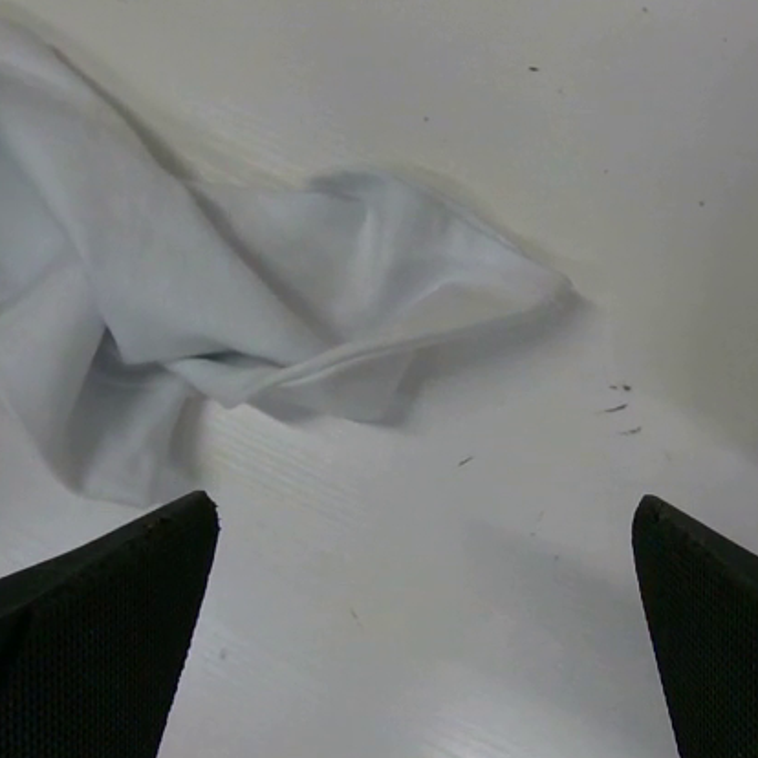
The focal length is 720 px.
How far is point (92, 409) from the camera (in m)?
0.348
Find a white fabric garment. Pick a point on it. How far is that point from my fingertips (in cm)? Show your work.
Where the fingertips would meet: pixel (421, 510), depth ≈ 14.9 cm
White fabric garment: pixel (147, 290), depth ≈ 31.0 cm
Ahead = object depth - fingertip depth = 31.0 - 14.9 = 16.1 cm
Right of the fingertips ≈ -12.5 cm
Down from the fingertips ≈ -7.4 cm
Total distance = √(ahead² + right² + down²) = √(16.1² + (-12.5)² + (-7.4)²) = 21.7 cm
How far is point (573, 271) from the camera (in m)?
0.370
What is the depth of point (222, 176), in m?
0.379
